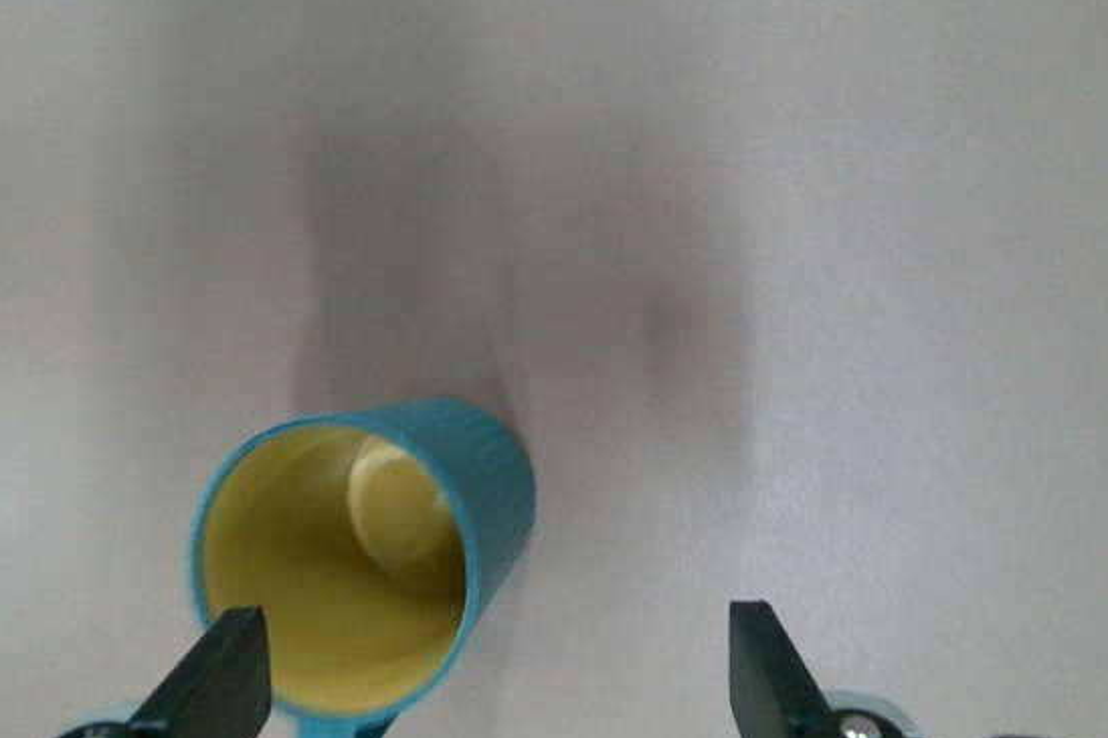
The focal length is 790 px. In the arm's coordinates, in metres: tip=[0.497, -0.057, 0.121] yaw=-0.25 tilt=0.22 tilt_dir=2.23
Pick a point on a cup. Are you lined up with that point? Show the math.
Cup: at (486, 492)
Spot straight below the gripper: (578, 503)
Offset right in the picture ≈ -0.019 m
Offset up in the picture ≈ 0.014 m
Picture right, in the arm's axes = (cos(yaw), sin(yaw)) = (cos(-0.25), sin(-0.25)) = (0.969, -0.247)
Picture up, in the arm's axes = (-sin(yaw), cos(yaw)) = (0.247, 0.969)
Move = offset right * picture right + offset up * picture up = -0.019 * (0.969, -0.247) + 0.014 * (0.247, 0.969) = (-0.015, 0.018) m
Goal = tip + move = (0.497, -0.057) + (-0.015, 0.018) = (0.482, -0.039) m
Distance to move = sqrt((-0.015)^2 + 0.018^2) = 0.023 m
Lined up (within 0.02 m)? 0.023 >= 0.02, so no
